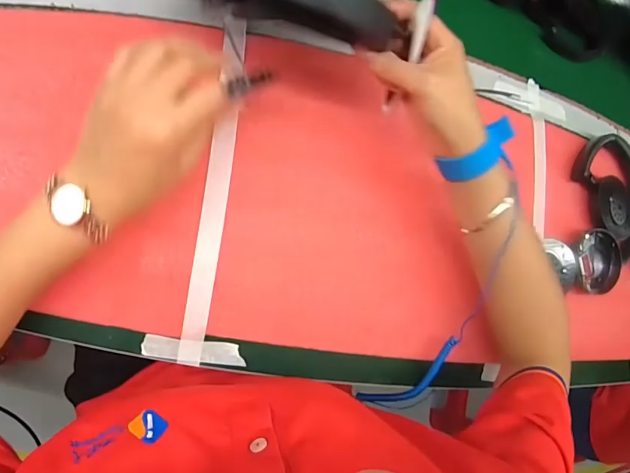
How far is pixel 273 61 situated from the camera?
0.387m

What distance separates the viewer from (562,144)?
502mm

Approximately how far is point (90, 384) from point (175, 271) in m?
0.220

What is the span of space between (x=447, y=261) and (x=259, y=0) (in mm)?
288

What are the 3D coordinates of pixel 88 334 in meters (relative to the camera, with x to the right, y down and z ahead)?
(-0.181, 0.084, 0.340)

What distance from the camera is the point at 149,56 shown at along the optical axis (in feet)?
0.817

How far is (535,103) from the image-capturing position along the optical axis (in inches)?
19.47

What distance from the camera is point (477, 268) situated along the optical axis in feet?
1.252

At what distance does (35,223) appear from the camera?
0.842 ft

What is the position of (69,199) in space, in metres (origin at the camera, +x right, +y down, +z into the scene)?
(-0.150, -0.023, 0.255)

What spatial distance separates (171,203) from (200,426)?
0.177 m

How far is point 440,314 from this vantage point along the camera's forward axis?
17.17 inches

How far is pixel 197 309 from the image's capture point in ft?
1.204

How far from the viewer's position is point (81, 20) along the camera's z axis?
0.347 metres

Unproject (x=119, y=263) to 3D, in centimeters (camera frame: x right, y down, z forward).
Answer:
(-15.2, 2.2, 33.9)
